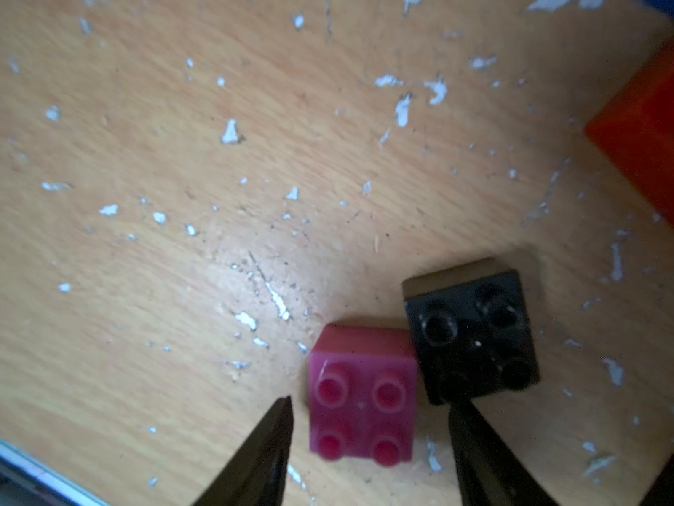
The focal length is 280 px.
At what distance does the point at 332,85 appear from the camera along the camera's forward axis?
0.298 feet

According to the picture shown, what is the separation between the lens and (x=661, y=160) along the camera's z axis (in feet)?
0.214

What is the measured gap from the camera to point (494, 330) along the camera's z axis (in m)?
0.072

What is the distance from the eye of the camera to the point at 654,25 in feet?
0.238

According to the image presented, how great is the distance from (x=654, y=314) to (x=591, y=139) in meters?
0.057

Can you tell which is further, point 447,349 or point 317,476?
point 317,476

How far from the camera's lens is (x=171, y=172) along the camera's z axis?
10.4 centimetres

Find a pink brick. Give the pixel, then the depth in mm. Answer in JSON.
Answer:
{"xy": [363, 395], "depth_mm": 81}

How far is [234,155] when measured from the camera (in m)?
0.100

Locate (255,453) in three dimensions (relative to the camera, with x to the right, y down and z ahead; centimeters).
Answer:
(-2.0, 4.8, 7.4)

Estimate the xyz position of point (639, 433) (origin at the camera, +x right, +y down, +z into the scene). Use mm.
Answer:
(104, 58, 88)

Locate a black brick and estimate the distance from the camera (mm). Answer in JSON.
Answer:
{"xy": [475, 334], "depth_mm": 75}

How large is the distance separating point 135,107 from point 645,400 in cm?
19.7

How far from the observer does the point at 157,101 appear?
0.334 ft

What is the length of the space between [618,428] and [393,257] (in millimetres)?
95

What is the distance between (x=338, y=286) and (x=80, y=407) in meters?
0.117

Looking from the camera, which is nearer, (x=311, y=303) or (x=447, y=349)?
(x=447, y=349)

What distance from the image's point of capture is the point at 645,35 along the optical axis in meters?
0.073
